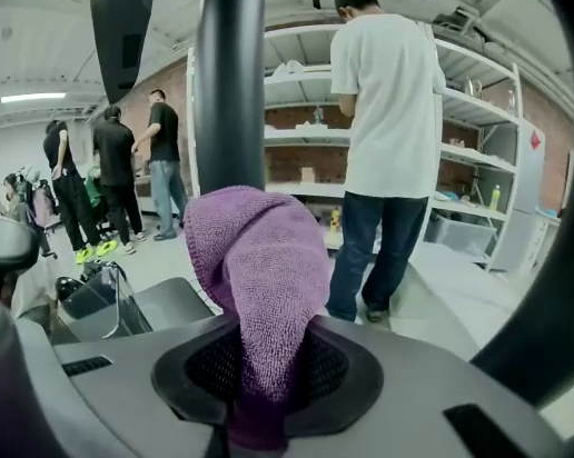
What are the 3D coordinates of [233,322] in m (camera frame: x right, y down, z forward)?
(-0.029, 0.052, 0.083)

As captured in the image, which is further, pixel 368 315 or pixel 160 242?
pixel 160 242

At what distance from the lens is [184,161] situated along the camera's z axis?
7.168 ft

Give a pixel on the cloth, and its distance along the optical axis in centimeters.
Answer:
(258, 266), 9.5 centimeters

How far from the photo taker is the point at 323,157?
5.718ft

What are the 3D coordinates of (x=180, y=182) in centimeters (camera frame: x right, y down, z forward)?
(-126.1, -55.7, 174.4)

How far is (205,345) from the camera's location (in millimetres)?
60

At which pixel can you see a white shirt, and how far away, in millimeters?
(389, 109), 429 millimeters

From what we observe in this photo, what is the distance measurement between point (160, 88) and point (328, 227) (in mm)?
3358

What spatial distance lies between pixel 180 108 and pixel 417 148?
2903 millimetres

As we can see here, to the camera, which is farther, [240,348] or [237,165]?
[237,165]

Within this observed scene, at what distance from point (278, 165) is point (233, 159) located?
1906 mm

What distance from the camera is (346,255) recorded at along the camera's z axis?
2.188ft

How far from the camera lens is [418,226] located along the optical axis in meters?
0.622

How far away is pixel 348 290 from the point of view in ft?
2.316

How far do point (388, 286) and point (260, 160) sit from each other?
0.902 meters

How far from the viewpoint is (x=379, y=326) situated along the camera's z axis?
31.60 inches

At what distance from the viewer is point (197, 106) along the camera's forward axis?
10.3 centimetres

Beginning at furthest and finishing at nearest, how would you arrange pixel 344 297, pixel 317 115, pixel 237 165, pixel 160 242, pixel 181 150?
pixel 181 150
pixel 160 242
pixel 317 115
pixel 344 297
pixel 237 165
